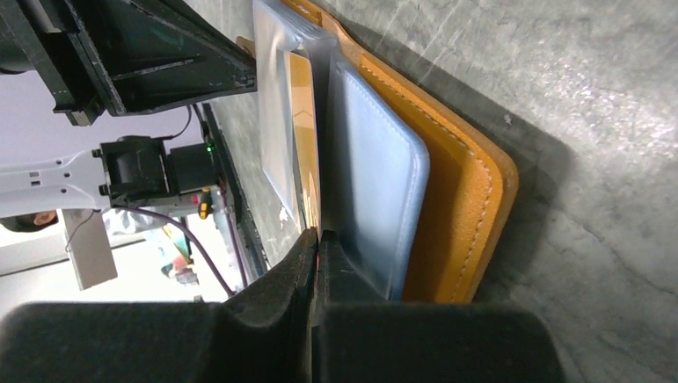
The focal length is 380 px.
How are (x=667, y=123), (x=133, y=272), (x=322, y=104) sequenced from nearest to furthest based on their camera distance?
1. (x=667, y=123)
2. (x=322, y=104)
3. (x=133, y=272)

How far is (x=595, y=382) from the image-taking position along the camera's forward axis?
0.229ft

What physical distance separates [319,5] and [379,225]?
0.294 feet

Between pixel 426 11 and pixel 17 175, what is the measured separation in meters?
0.485

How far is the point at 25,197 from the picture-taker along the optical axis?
40.6 cm

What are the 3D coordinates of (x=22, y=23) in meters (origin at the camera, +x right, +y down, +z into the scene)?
(-0.141, -0.075, 0.166)

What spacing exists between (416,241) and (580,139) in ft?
0.157

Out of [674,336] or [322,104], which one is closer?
[674,336]

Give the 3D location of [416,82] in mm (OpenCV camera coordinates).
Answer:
(20, -28, 99)

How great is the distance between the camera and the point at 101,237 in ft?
3.458

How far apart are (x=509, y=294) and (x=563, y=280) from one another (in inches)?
0.61

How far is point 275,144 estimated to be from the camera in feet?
0.595

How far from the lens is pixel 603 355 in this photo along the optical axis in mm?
67

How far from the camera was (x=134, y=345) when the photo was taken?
0.101ft

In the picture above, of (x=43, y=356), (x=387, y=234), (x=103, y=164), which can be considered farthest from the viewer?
(x=103, y=164)

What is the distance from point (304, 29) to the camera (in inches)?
5.14

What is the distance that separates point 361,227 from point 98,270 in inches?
44.46

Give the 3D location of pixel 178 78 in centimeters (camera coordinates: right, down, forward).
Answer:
(-9.0, -6.4, 21.3)

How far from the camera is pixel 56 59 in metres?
0.181

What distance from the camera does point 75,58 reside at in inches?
7.58

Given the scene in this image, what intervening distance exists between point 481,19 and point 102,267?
119.6 cm

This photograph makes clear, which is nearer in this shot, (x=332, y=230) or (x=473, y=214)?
(x=473, y=214)
